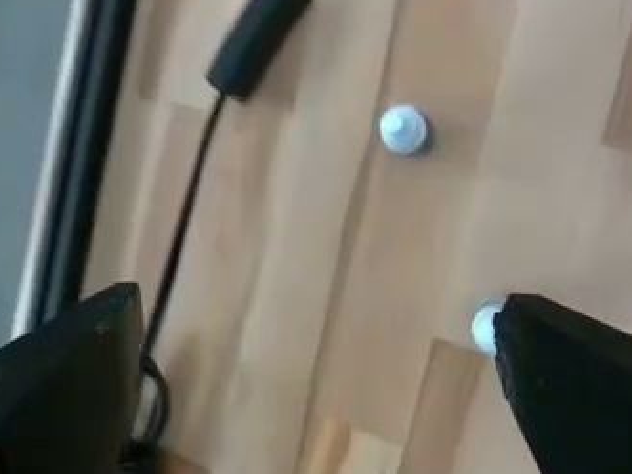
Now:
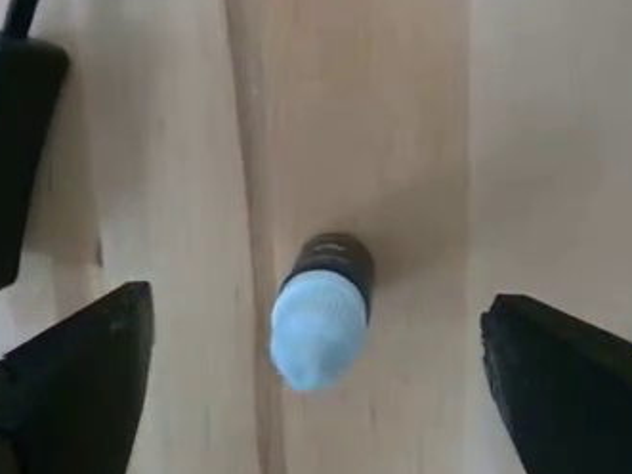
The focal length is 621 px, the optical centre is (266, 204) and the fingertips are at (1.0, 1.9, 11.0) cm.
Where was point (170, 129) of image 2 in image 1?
[351, 46]
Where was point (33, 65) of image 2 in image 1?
out of view
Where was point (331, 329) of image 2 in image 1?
[410, 133]
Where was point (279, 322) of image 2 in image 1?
[385, 120]
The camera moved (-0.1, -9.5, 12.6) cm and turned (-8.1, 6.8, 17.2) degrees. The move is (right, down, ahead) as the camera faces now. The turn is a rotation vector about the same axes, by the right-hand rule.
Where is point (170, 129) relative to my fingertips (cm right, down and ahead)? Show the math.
In image 1: (351, 46)
Lens distortion: small
Corrected for the turn = (351, 46) rotated by (8.1, -6.8, -17.2) degrees = (214, -58)
Disparity in y = -58 − 129 = -187 px
Pixels from centre = -58 − 204 = -262 px
Depth = (focal length × move down − pixels from centre × move ahead) / disparity = (621 × (-9.5) − (-262) × 12.6) / (-187) = (-5899.5 − (-3301.2)) / (-187) = -2598.3 / (-187) = 13.9 cm
Right of the camera = (x − centre x) × depth / focal length = (170 − 266) × 13.9 / 621 = -2.1 cm
Down from the camera = (y − centre y) × depth / focal length = (129 − 204) × 13.9 / 621 = -1.7 cm
From the fingertips = (right, down, depth) − fingertips = (-2.1, -1.7, 13.9) − (1.0, 1.9, 11.0) = (-3.1, -3.6, 2.9) cm
Would closing now pinch that exact spot? no
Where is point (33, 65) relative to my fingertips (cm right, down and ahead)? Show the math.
In image 1: out of view, so can't triangulate
Depth by eye ≈ 13.2 cm
Right of the camera = (x − centre x) × depth / focal length = (33 − 266) × 13.2 / 621 = -5.0 cm
Down from the camera = (y − centre y) × depth / focal length = (65 − 204) × 13.2 / 621 = -3.0 cm
From the fingertips = (right, down, depth) − fingertips = (-5.0, -3.0, 13.2) − (1.0, 1.9, 11.0) = (-6.0, -4.9, 2.2) cm
Would closing now pinch that exact spot? no
